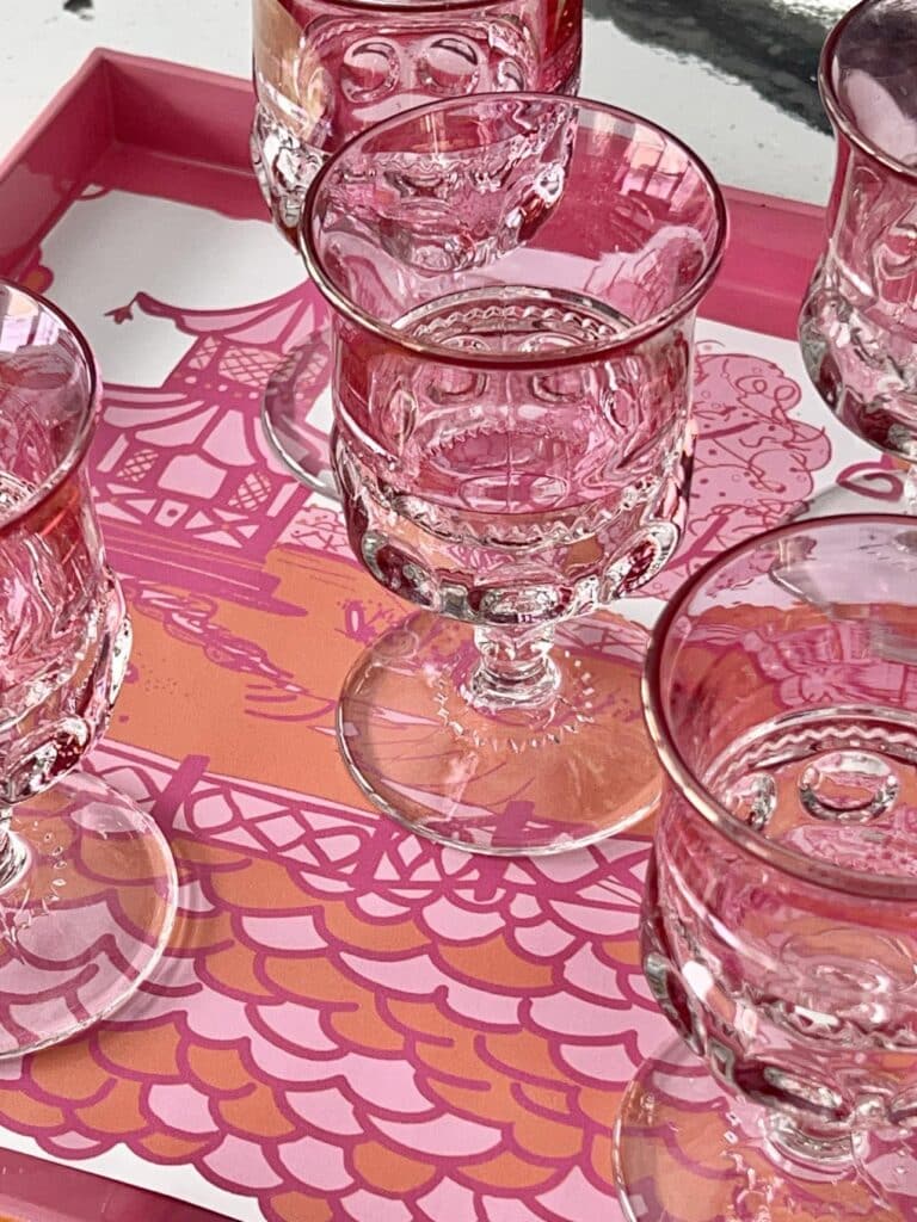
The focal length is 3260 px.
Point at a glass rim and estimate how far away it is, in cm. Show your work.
Location: (514, 358)
Endpoints: (301, 248), (722, 252)
Apparent size = sqrt((722 - 301)^2 + (252 - 248)^2) = 421 px
Physical size: about 7.9 cm
Depth = focal length * physical size / apparent size = 3260 * 7.9 / 421 = 61.2 cm
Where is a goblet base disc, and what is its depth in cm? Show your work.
Location: (504, 750)
Endpoints: (338, 724), (656, 757)
Apparent size = sqrt((656 - 338)^2 + (757 - 724)^2) = 320 px
Physical size: about 7.0 cm
Depth = focal length * physical size / apparent size = 3260 * 7.0 / 320 = 71.3 cm
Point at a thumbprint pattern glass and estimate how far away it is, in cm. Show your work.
Location: (510, 443)
Endpoints: (492, 852), (522, 94)
Apparent size = sqrt((522 - 492)^2 + (852 - 94)^2) = 759 px
Physical size: about 15.6 cm
Depth = focal length * physical size / apparent size = 3260 * 15.6 / 759 = 67.0 cm
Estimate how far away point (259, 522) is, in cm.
74.1
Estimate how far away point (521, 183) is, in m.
0.692
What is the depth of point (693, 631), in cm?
58.1
